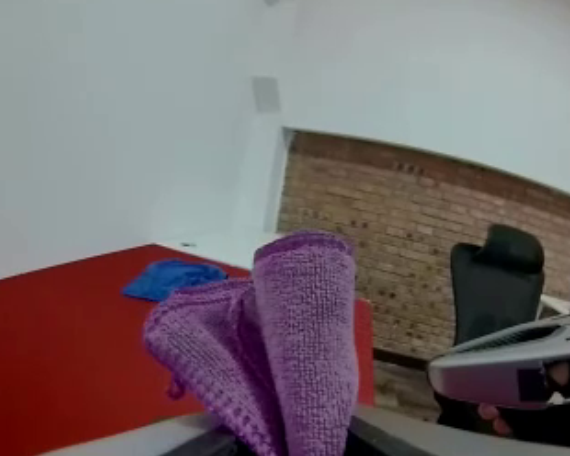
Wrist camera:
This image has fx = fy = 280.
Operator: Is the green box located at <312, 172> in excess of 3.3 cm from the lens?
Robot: Green box not visible
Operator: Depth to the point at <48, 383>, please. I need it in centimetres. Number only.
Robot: 26.0
